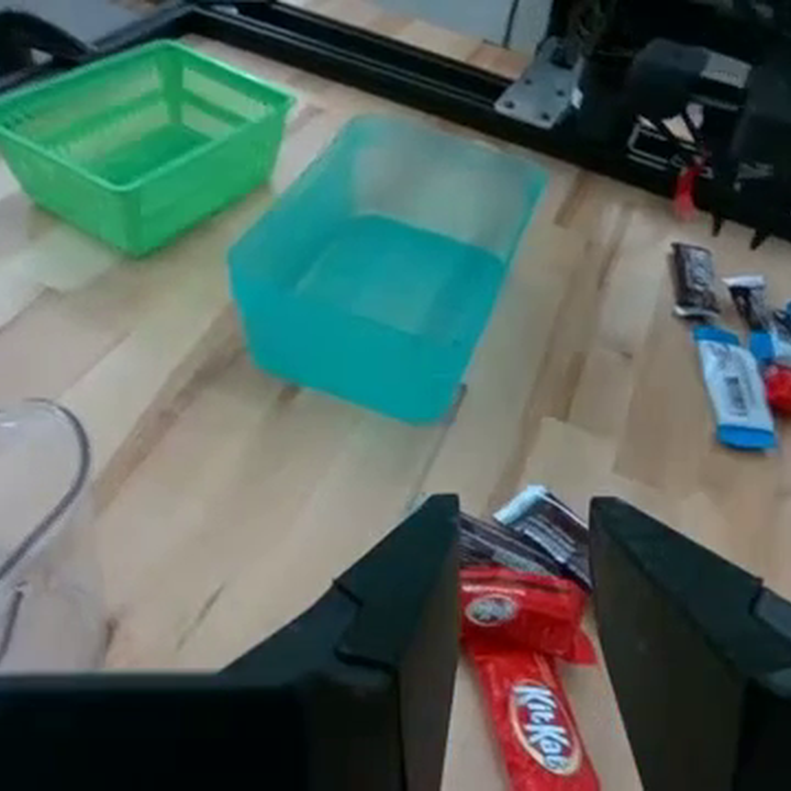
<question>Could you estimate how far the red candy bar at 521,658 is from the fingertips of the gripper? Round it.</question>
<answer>0.19 metres</answer>
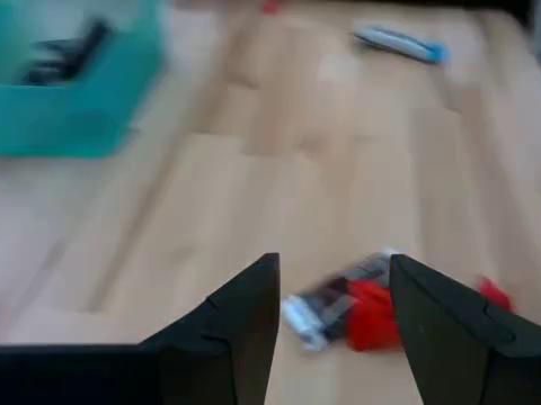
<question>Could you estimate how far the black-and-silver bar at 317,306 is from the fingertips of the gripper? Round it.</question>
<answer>0.09 metres</answer>
